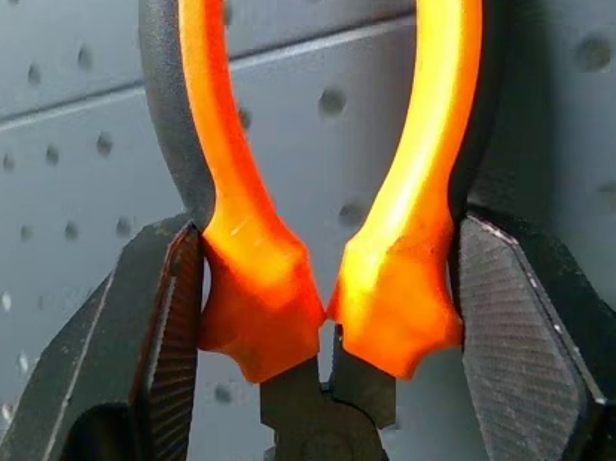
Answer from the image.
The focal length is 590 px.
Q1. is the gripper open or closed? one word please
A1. open

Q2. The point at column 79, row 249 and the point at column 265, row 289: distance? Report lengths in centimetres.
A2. ~11.8 cm.

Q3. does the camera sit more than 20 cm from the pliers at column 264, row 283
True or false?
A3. False.

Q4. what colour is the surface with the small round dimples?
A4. grey

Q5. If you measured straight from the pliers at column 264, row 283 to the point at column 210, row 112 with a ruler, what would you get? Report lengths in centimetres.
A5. ~2.5 cm.

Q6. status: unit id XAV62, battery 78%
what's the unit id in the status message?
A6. XAV62

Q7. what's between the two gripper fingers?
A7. a pair of pliers is between the two gripper fingers.

